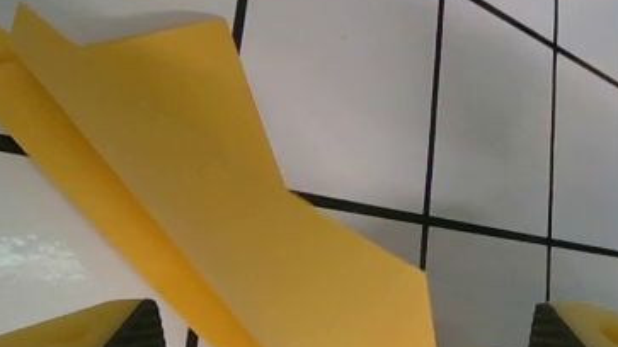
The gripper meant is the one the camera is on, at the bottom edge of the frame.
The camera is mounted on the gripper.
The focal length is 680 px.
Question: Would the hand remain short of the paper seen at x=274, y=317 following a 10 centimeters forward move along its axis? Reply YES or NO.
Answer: NO

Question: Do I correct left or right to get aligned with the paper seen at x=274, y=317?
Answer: left

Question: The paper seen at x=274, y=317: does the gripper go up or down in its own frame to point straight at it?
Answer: down

